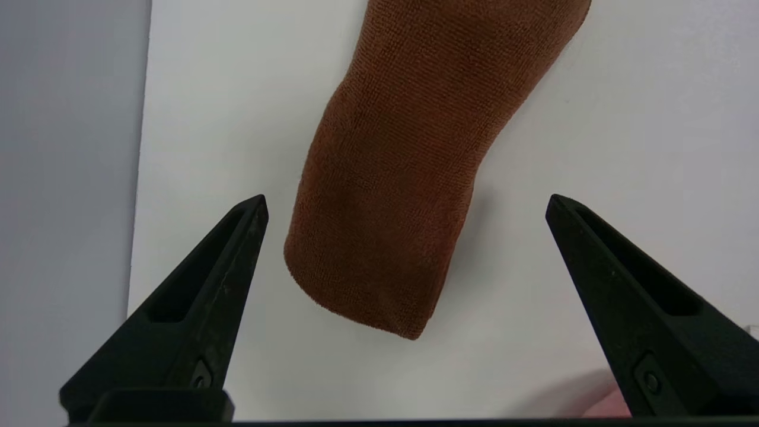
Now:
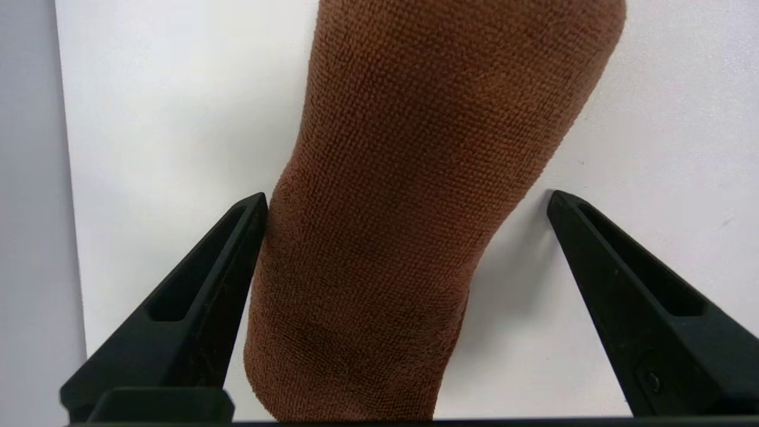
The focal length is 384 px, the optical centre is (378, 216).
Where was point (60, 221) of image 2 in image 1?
[126, 148]
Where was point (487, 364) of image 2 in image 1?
[483, 282]
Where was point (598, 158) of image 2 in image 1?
[581, 102]
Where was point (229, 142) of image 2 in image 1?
[283, 83]
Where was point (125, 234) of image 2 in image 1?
[179, 164]
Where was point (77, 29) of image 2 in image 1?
out of view
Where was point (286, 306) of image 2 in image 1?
[330, 196]
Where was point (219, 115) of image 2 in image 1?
[277, 59]
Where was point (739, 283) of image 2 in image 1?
[685, 208]
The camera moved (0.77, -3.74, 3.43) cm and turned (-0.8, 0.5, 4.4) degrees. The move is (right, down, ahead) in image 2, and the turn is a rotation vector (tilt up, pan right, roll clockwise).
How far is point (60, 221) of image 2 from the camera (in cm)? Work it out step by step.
In image 1: (126, 148)
Lens distortion: small
Without the rotation = (126, 148) rotated by (0.8, -0.5, -4.4) degrees = (116, 162)
Disparity in y = 162 - 221 = -59 px
Pixels from centre = 162 - 216 = -54 px
Depth = (focal length × move down - pixels from centre × move ahead) / disparity = (384 × (-3.74) - (-54) × 3.43) / (-59) = (-1436.16 - (-185.22)) / (-59) = -1250.94 / (-59) = 21.2 cm
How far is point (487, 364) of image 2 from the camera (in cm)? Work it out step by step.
In image 1: (483, 282)
Lens distortion: small
Without the rotation = (483, 282) rotated by (0.8, -0.5, -4.4) degrees = (484, 268)
Disparity in y = 268 - 364 = -96 px
Pixels from centre = 268 - 216 = 52 px
Depth = (focal length × move down - pixels from centre × move ahead) / disparity = (384 × (-3.74) - 52 × 3.43) / (-96) = (-1436.16 - 178.36) / (-96) = -1614.52 / (-96) = 16.8 cm
